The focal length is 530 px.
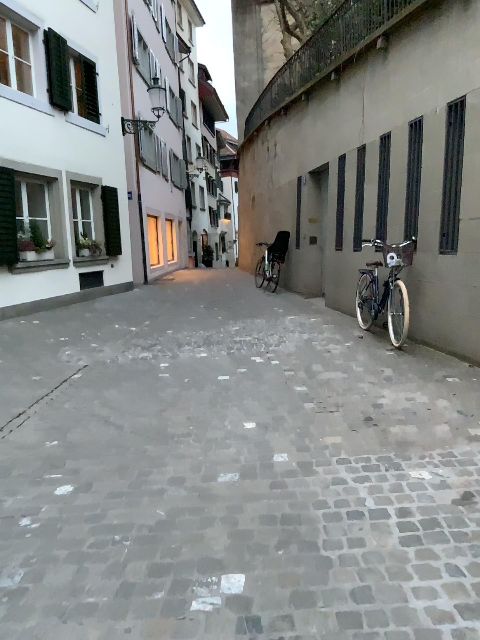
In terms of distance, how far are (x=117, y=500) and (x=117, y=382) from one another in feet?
7.07

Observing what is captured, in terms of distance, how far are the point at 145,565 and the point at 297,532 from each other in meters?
0.63

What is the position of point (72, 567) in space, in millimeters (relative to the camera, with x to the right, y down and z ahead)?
(-661, 1011, 2113)

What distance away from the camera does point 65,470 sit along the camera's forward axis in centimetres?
303

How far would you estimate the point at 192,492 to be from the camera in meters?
2.65

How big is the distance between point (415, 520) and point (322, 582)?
0.56 metres

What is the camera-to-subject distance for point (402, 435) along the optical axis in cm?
314

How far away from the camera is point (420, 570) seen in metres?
1.93

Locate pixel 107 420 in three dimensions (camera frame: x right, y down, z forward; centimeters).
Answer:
(-94, 76, 380)

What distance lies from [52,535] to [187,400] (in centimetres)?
183

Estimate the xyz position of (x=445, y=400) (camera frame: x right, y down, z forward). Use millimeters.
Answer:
(1423, 601, 3676)

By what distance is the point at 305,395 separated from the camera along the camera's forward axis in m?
4.04

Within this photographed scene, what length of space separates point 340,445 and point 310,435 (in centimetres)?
24

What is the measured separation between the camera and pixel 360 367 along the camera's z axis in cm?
464

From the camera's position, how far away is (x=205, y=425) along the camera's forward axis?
358cm

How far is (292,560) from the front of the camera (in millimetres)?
2053

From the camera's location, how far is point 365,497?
246 cm
